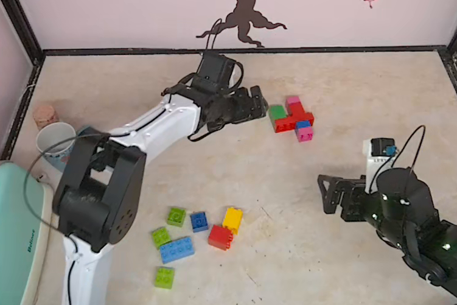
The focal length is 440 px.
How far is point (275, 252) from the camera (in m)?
0.880
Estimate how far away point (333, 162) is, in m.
1.015
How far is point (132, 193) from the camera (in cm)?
55.7
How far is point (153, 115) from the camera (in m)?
0.645
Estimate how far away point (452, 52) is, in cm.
126.4
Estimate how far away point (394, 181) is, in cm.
62.9
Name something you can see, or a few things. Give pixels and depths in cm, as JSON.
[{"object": "red long brick", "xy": [282, 125], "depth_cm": 105.6}]
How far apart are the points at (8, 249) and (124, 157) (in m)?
0.322
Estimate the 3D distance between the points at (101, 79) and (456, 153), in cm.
90.2
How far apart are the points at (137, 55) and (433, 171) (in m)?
0.814
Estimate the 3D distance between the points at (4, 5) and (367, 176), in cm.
93.9
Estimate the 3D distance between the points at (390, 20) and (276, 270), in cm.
74.5
